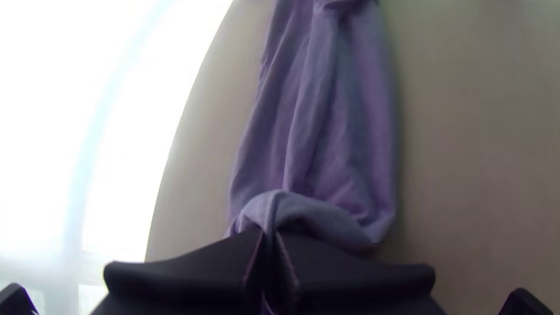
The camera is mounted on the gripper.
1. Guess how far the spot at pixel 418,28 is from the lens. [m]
Approximately 0.179 meters.
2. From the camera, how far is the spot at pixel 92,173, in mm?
Roughly 419 millimeters from the viewpoint.
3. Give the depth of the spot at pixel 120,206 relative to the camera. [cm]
Roughly 47.2 centimeters.
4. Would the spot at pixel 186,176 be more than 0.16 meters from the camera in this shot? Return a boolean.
true
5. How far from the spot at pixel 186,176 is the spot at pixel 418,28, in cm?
That's roughly 37.6 centimeters.
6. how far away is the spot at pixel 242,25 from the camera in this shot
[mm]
425 millimeters.
